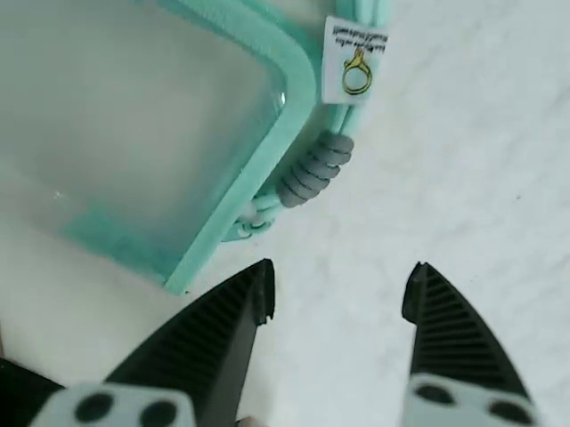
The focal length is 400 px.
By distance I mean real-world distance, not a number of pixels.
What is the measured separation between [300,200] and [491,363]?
10.8 cm

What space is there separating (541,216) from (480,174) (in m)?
0.04

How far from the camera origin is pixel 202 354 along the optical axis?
0.09 meters

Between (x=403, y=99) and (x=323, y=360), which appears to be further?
(x=323, y=360)

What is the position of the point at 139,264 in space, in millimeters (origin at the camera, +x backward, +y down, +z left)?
(-200, 25, 76)

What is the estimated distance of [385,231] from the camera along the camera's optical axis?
0.19 metres

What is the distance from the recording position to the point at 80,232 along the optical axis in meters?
0.19

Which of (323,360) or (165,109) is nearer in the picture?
(165,109)

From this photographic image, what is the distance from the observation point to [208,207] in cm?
18.6

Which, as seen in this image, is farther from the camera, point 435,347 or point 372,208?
point 372,208

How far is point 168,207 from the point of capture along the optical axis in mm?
186

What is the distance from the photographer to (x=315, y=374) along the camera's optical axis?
235 mm

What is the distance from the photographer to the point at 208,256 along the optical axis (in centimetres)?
18.3

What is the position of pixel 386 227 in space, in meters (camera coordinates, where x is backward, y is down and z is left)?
(-0.191, 0.006, -0.044)

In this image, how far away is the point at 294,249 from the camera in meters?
0.20

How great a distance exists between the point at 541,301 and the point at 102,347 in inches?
9.35

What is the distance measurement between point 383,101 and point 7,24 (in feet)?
0.49

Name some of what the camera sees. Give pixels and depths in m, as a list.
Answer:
- white tag [356, 60]: 0.152 m
